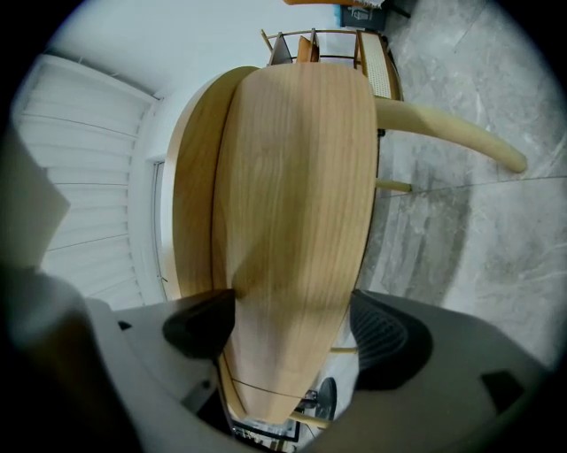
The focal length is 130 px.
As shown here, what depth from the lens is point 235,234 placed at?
0.08m

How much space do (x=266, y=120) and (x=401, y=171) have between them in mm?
759

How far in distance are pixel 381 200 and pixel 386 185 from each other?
0.36 metres

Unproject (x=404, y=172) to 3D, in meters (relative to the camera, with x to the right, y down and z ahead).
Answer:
(0.557, -0.258, 0.492)

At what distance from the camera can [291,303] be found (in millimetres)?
76

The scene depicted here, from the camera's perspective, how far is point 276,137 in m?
0.07

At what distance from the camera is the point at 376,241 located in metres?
0.73

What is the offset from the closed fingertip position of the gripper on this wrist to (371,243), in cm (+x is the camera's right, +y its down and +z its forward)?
(56.6, 6.4, 69.5)

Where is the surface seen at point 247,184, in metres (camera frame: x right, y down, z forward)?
(-0.022, -0.024, 0.072)

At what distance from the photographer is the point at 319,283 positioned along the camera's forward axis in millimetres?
70

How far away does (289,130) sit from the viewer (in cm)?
6.3

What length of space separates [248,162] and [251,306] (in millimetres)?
94

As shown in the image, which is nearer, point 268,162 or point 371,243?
point 268,162

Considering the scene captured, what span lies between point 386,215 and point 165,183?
883mm

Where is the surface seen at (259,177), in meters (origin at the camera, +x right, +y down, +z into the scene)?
(-0.015, -0.027, 0.070)

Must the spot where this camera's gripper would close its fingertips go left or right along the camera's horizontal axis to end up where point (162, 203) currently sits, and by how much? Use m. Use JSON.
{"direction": "left", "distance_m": 0.062}

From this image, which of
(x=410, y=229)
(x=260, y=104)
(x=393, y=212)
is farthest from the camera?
(x=393, y=212)

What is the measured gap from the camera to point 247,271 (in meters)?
0.08

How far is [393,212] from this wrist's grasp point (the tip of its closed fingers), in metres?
0.75

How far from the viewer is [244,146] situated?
70 mm

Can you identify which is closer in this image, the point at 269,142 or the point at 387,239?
the point at 269,142

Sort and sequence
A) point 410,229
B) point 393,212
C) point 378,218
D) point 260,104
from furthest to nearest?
point 378,218, point 393,212, point 410,229, point 260,104

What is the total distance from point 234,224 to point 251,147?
46mm

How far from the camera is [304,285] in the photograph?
0.07 m

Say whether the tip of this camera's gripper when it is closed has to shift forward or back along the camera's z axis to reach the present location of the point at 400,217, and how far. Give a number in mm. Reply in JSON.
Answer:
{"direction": "forward", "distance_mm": 410}
